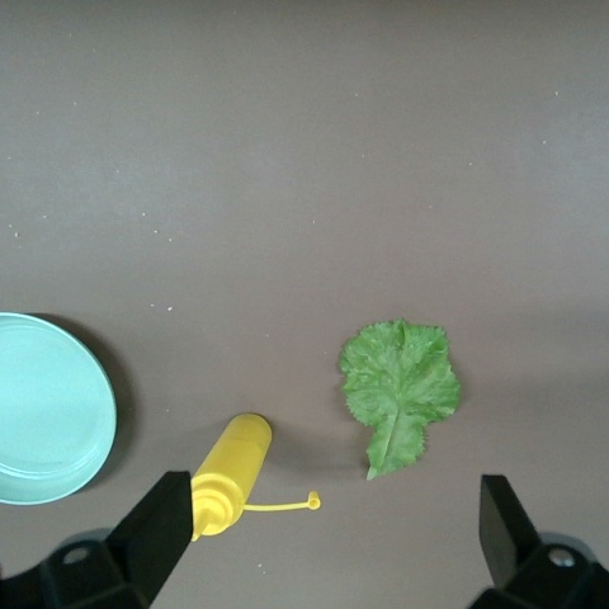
The leaf or the yellow squeeze bottle: which one is nearer the fingertips? the yellow squeeze bottle
